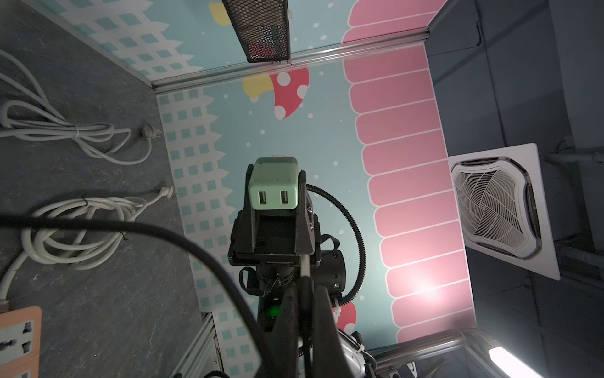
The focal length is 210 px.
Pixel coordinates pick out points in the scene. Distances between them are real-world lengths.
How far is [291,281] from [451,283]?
77.0cm

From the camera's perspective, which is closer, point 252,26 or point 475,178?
point 252,26

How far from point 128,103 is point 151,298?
1.468 ft

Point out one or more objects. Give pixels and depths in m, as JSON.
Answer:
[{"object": "ceiling air vent", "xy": [496, 202], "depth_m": 1.745}, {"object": "strip light", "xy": [513, 362], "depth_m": 0.578}]

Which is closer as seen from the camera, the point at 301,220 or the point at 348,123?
the point at 301,220

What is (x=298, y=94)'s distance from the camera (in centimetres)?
74.2

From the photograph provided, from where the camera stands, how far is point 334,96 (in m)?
0.745

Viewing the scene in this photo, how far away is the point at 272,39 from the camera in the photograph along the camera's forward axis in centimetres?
35.5

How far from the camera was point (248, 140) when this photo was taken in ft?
2.405

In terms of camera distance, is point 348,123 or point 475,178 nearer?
point 348,123

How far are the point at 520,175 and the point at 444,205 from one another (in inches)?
51.38

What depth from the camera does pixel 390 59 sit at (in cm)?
75.2

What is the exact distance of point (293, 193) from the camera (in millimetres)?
171

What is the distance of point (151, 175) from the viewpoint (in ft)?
1.833

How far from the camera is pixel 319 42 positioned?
2.269 feet

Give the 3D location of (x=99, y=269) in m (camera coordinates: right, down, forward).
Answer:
(-0.363, 0.142, 0.373)

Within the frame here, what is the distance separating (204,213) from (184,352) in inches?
14.24

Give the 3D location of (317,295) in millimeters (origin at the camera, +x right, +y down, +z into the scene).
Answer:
(5, 43, 85)
